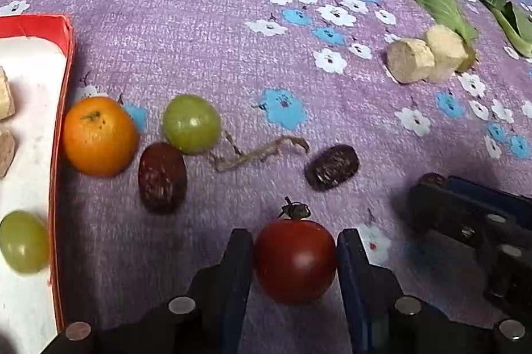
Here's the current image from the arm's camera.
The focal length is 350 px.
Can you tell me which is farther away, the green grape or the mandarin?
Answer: It's the green grape.
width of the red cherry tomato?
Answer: About 3.2 centimetres across.
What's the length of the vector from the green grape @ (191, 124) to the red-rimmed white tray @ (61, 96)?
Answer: It comes to 6.2 centimetres.
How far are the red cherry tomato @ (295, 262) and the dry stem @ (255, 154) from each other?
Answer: About 7.1 centimetres apart.
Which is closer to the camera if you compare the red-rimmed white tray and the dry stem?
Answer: The closer one is the red-rimmed white tray.
